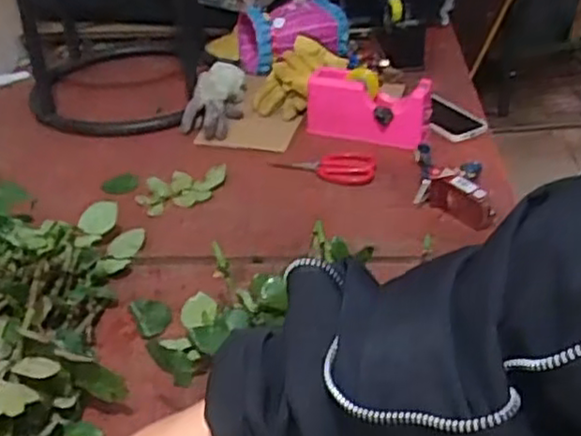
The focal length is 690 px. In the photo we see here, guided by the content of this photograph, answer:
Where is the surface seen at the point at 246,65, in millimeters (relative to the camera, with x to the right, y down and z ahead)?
(-93, -327, 1572)

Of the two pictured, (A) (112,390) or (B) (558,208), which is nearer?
(B) (558,208)

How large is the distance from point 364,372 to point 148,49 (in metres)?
1.487

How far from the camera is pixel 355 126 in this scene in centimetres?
120.7

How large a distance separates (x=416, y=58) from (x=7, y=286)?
1077 mm

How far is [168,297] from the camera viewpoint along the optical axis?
91.8cm

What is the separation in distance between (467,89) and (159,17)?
28.16 inches

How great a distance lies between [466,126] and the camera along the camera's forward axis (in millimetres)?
1244

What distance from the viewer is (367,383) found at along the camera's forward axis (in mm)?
263

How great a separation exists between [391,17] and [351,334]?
53.80 inches

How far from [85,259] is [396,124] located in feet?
1.862

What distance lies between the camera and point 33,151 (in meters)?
1.253

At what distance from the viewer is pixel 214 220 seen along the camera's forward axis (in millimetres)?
1021

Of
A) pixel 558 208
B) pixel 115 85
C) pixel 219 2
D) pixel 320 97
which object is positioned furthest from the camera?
pixel 219 2

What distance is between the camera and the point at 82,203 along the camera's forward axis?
3.807 ft

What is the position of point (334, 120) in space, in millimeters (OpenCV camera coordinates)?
(75, -162, 1209)

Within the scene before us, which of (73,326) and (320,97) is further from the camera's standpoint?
(320,97)

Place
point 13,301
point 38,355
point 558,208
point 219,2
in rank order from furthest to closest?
point 219,2 → point 13,301 → point 38,355 → point 558,208

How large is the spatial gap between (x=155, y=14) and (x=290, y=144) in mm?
597

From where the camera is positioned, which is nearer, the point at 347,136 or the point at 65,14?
the point at 347,136

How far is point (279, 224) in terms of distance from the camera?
101.9 centimetres

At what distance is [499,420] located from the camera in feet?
0.746

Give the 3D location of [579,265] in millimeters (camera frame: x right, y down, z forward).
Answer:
(100, 17, 238)
